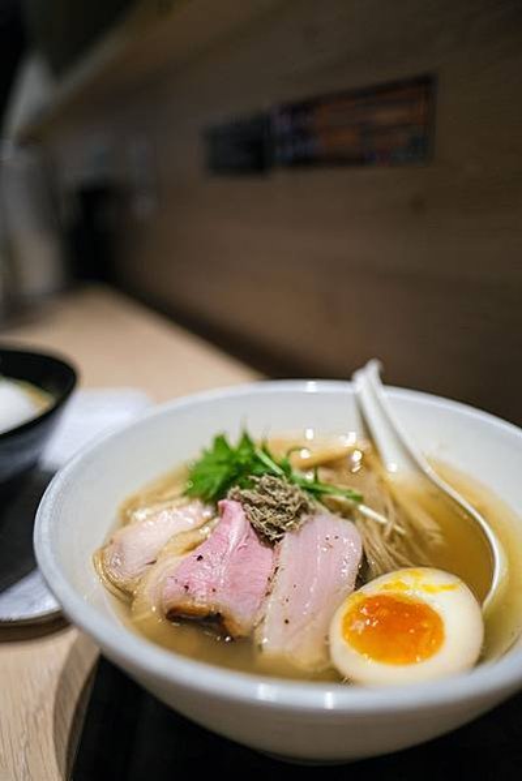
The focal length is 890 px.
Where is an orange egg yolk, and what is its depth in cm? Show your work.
Position in the image: (393, 629)
Edge pixels: (342, 622), (443, 636)
Size in the image = sqrt((443 - 342)^2 + (636 - 622)^2) = 102 px
True size ≈ 3.3 cm
Distance = focal length * true size / size in the image = 890 * 3.3 / 102 = 28.8 cm
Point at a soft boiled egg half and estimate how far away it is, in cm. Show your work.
Position in the image: (407, 629)
Edge pixels: (330, 644), (480, 613)
Size in the image = sqrt((480 - 330)^2 + (644 - 613)^2) = 153 px
True size ≈ 5.0 cm
Distance = focal length * true size / size in the image = 890 * 5.0 / 153 = 29.1 cm
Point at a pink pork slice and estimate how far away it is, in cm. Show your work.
Position in the image: (309, 589)
Edge pixels: (286, 659), (334, 515)
Size in the image = sqrt((334 - 286)^2 + (659 - 515)^2) = 152 px
True size ≈ 5.3 cm
Distance = focal length * true size / size in the image = 890 * 5.3 / 152 = 31.0 cm
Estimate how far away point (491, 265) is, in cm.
40.3
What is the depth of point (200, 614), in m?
0.306
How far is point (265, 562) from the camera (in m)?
0.323
